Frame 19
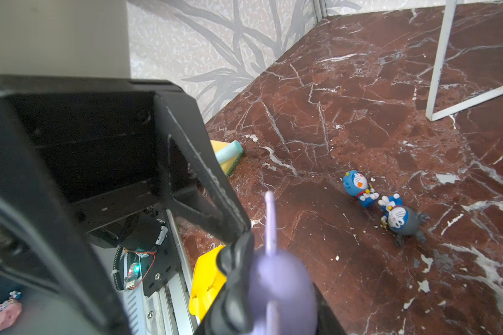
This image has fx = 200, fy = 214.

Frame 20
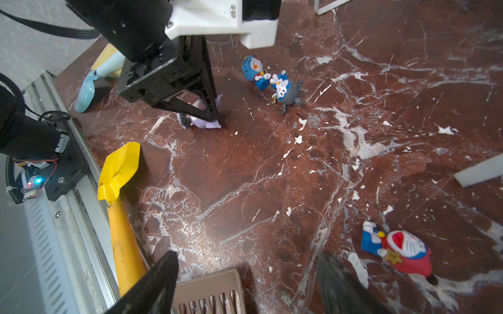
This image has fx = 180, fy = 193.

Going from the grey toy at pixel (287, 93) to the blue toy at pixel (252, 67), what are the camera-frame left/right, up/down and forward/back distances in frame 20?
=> 4.1 centimeters to the left, 4.3 centimeters up, 3.0 centimeters forward
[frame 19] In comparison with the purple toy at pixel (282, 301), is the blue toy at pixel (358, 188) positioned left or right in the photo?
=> Right
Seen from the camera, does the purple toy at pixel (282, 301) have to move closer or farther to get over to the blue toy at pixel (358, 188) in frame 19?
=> Farther
